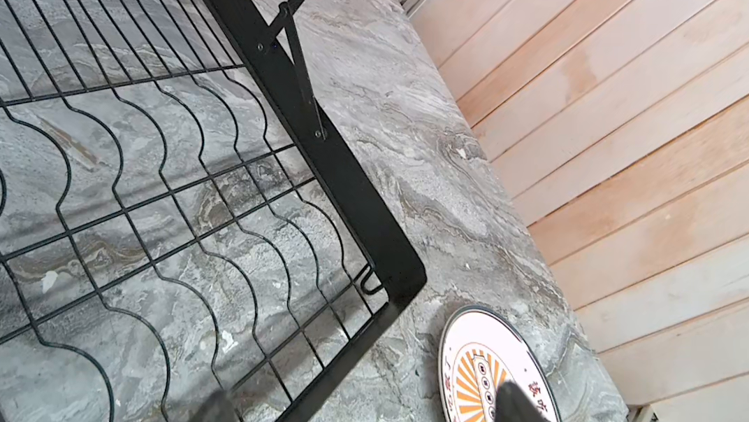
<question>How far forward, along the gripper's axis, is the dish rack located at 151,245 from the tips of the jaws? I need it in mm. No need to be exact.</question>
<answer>206</answer>
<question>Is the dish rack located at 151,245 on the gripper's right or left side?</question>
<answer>left</answer>
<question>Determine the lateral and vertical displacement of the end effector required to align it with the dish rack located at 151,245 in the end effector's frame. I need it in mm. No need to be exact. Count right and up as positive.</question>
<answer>(-146, -120)</answer>
